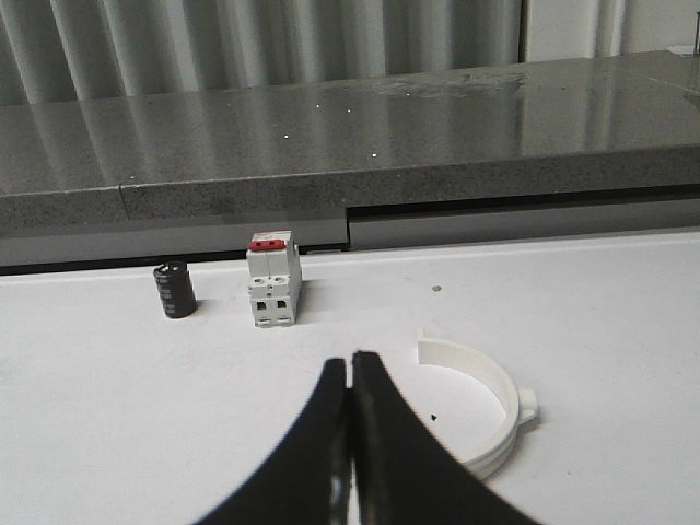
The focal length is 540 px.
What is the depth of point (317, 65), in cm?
105.6
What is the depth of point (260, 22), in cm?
103.1
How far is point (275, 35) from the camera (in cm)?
105.6
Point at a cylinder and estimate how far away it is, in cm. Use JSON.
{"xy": [173, 283], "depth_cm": 49.0}
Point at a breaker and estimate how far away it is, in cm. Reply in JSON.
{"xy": [273, 252], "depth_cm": 46.4}
